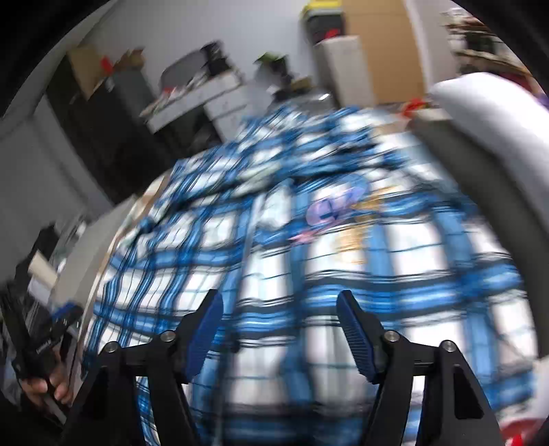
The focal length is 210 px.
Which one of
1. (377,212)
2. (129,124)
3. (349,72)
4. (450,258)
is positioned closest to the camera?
(450,258)

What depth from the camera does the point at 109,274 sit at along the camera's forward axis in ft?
0.974

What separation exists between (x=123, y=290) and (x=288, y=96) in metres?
1.591

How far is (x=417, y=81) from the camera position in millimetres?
1347

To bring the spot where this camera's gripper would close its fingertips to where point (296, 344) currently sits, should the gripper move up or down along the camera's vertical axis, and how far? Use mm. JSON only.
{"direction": "down", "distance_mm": 43}

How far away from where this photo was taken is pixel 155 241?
1.045ft

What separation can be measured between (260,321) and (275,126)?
0.458m

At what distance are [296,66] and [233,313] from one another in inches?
81.93

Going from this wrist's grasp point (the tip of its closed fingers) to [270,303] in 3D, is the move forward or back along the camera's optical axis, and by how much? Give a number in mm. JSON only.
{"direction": "forward", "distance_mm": 47}

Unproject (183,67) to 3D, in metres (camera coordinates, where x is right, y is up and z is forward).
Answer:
(-0.876, 1.555, 1.316)

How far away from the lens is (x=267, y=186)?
0.985ft

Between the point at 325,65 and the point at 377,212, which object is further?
the point at 325,65

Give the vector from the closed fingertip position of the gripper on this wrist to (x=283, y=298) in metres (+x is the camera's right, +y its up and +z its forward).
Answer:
(0.003, -0.015, 0.046)

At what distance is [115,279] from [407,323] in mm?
418

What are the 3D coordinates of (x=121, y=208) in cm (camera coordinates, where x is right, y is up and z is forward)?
(-42.9, 7.8, 45.6)

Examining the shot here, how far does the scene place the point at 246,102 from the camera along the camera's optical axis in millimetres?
1397

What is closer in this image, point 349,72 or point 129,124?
point 349,72

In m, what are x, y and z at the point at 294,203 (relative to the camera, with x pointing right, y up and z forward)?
(0.019, 0.042, 0.259)

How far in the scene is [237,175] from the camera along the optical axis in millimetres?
337

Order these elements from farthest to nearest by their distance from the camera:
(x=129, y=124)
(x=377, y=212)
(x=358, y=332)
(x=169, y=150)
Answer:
(x=169, y=150) > (x=129, y=124) > (x=377, y=212) > (x=358, y=332)

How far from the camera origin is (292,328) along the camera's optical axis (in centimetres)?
15.3

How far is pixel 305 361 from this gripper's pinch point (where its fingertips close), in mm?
55

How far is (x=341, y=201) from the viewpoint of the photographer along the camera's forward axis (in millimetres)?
229

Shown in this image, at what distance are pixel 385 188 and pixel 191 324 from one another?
0.237 meters

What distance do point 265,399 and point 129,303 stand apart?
23.9 cm

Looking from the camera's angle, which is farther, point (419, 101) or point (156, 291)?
point (419, 101)

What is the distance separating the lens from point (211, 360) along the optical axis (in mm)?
156
